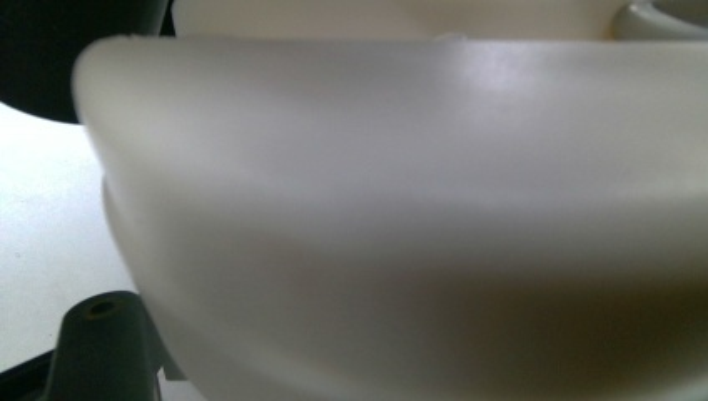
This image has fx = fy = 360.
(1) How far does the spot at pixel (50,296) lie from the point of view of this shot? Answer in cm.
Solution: 14.6
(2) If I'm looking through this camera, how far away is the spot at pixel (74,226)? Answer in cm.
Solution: 17.7
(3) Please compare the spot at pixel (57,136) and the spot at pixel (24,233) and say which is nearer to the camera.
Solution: spot at pixel (24,233)
